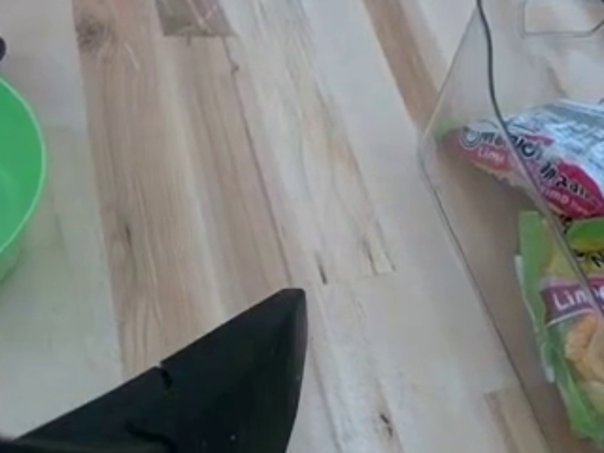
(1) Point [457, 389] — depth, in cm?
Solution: 28.7 cm
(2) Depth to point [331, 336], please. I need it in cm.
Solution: 28.8 cm
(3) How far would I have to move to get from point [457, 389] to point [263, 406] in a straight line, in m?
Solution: 0.223 m
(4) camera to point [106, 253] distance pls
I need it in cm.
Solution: 28.8 cm
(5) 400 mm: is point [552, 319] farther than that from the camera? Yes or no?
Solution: No
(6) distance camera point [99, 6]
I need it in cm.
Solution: 35.7 cm
